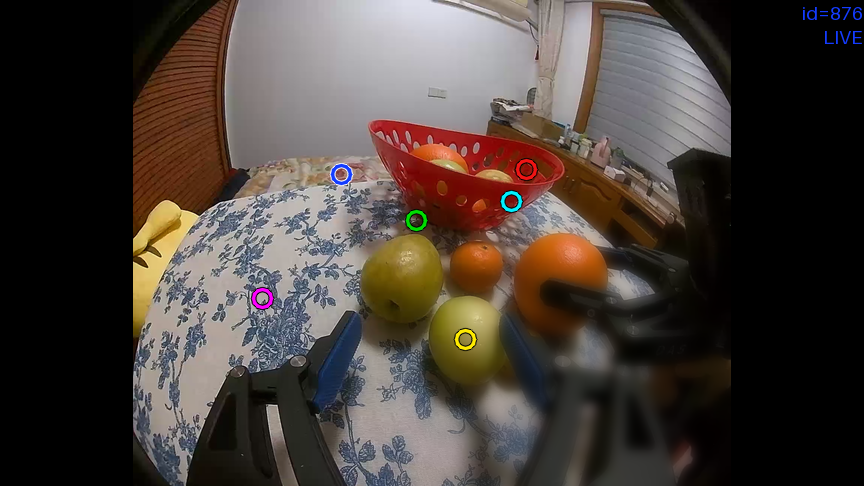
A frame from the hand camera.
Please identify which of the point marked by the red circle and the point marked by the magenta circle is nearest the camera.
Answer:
The point marked by the magenta circle is the nearer one.
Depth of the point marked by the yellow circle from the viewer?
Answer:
About 4.5 in from the camera.
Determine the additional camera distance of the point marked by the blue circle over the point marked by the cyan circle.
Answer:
30.9 in farther.
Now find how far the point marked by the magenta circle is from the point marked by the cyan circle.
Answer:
Approximately 9.4 in.
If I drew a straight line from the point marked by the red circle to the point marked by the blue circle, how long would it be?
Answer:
My estimate is 36.4 in.
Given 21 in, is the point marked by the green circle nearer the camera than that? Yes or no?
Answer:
Yes.
